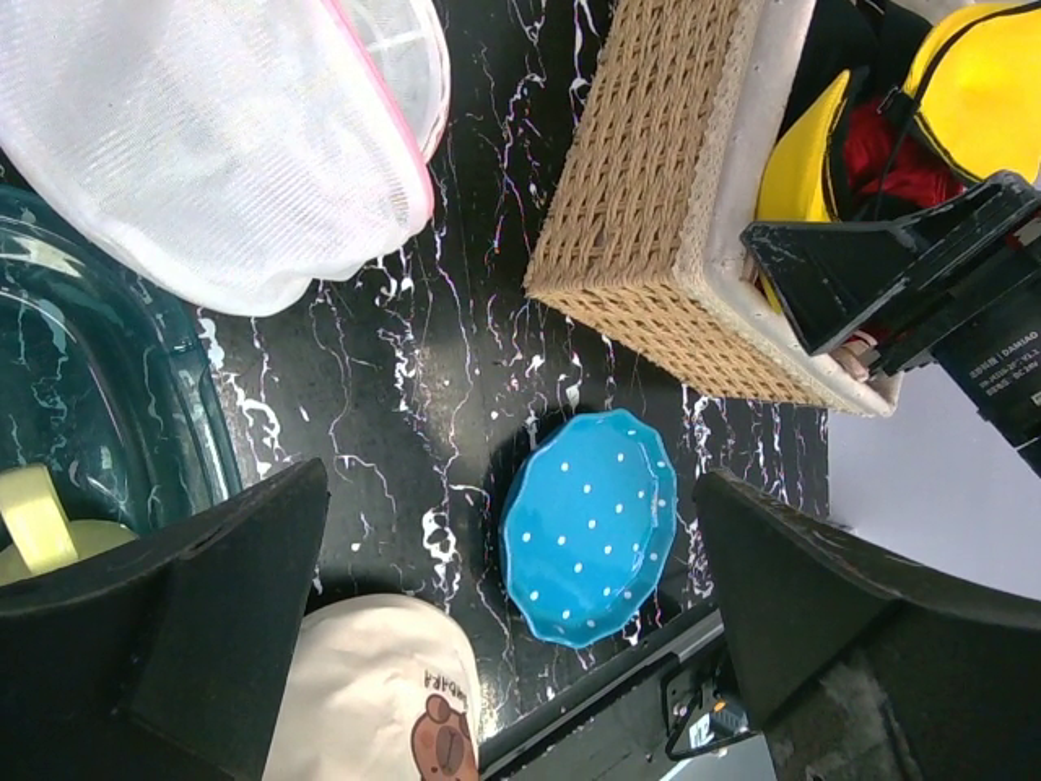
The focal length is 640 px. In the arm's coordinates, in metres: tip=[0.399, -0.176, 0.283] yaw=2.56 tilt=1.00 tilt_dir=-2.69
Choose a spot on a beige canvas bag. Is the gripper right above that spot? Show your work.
Beige canvas bag: at (376, 702)
Spot straight below the gripper: (221, 405)
Error right in the image: about 0.056 m
Error up in the image: about -0.157 m
Image right, in the arm's axes = (cos(yaw), sin(yaw)) = (cos(2.56), sin(2.56)) = (-0.836, 0.549)
Image up, in the arm's axes = (-sin(yaw), cos(yaw)) = (-0.549, -0.836)
Move = error right * image right + error up * image up = 0.056 * (-0.836, 0.549) + (-0.157) * (-0.549, -0.836) = (0.039, 0.162) m
New position = tip + move = (0.399, -0.176) + (0.039, 0.162) = (0.438, -0.014) m
Length of the move = sqrt(0.039^2 + 0.162^2) = 0.167 m
Lined up (within 0.02 m)? 0.167 >= 0.02, so no
